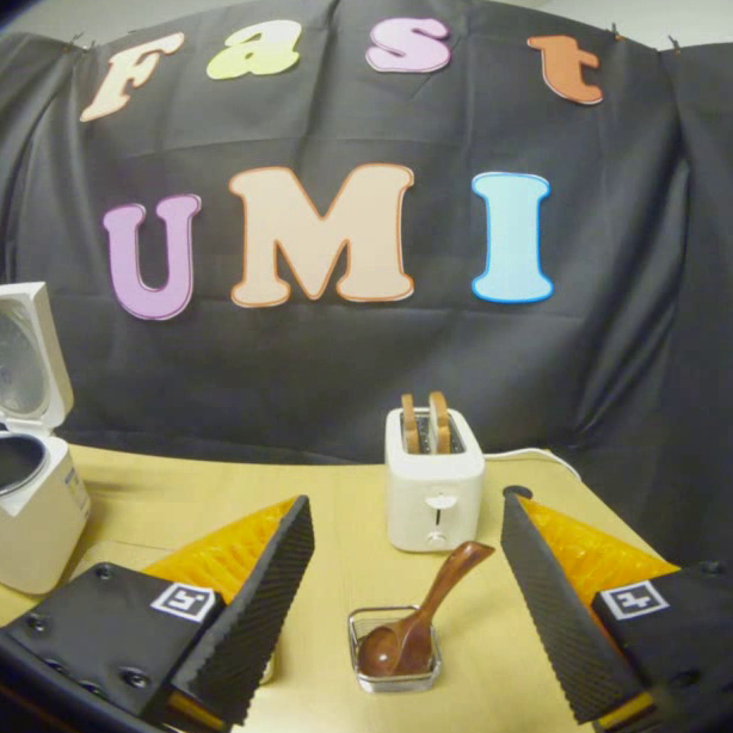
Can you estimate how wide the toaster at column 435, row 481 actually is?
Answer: about 4.7 inches
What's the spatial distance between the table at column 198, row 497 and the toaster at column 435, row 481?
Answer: about 16.8 inches
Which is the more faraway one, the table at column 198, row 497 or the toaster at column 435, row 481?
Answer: the table
